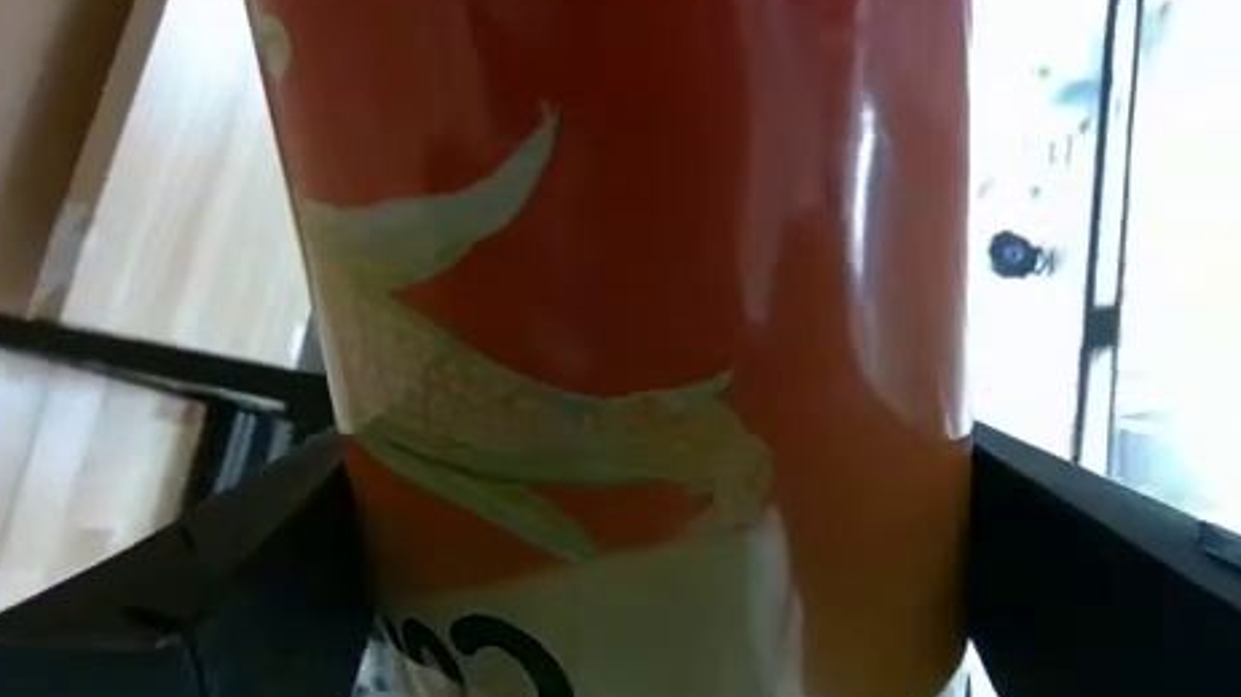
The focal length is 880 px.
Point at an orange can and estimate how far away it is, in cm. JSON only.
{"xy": [615, 33], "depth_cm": 6.0}
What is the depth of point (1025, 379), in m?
3.220
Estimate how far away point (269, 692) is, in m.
0.072
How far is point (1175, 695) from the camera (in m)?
0.066
